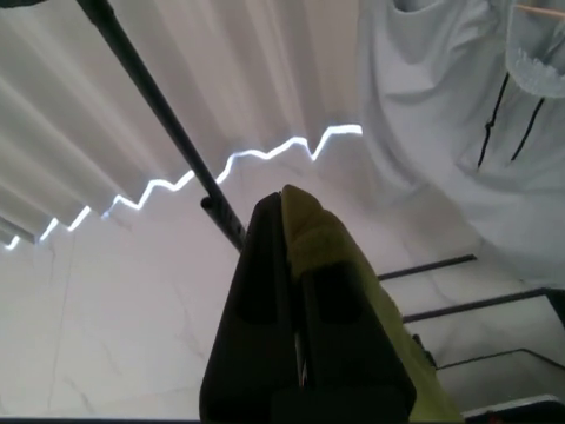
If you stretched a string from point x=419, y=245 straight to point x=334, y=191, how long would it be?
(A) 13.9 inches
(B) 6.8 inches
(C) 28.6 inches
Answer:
A
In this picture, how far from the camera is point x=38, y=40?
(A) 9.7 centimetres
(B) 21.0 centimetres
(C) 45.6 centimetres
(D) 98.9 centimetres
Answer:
D
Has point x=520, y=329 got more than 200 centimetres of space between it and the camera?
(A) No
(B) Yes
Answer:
A
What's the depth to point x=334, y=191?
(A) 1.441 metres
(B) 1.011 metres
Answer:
A
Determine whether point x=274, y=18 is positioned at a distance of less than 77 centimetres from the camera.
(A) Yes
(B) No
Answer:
B
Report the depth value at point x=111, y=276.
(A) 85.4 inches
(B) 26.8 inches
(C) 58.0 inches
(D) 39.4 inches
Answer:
C
